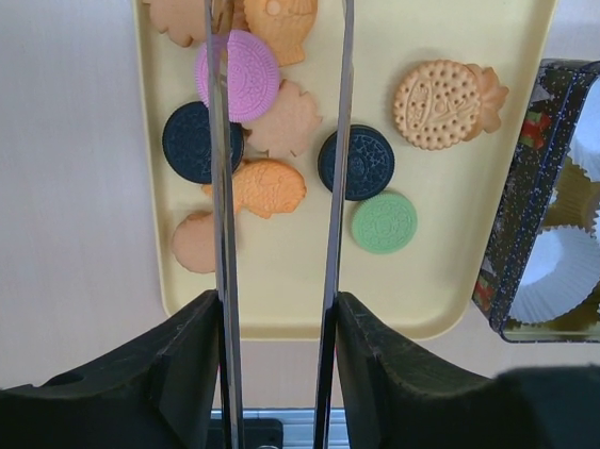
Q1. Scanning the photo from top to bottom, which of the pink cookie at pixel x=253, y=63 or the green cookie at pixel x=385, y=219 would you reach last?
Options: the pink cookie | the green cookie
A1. the green cookie

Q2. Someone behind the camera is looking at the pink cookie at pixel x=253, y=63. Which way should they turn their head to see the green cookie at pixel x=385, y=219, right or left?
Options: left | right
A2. right

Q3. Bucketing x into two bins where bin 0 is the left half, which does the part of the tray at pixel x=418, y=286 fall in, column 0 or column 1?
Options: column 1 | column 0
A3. column 1

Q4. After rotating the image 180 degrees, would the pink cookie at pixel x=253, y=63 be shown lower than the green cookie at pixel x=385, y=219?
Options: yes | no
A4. yes

